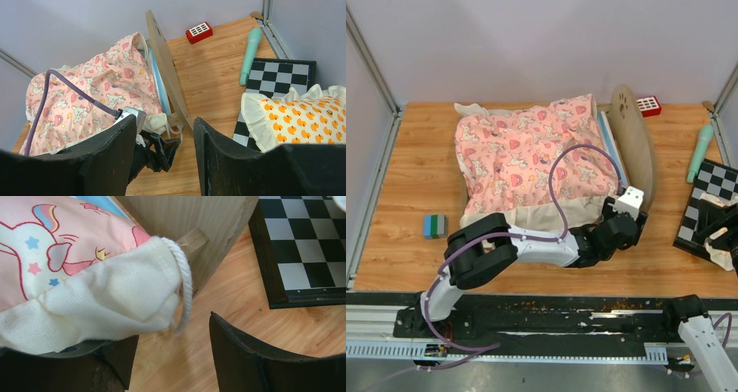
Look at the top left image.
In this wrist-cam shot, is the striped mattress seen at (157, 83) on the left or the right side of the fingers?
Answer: left
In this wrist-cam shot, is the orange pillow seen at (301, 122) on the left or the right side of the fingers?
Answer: right
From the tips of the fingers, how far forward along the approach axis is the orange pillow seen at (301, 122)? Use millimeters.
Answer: roughly 94 millimeters
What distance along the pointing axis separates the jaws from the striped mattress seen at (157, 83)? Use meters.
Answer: roughly 0.298 meters
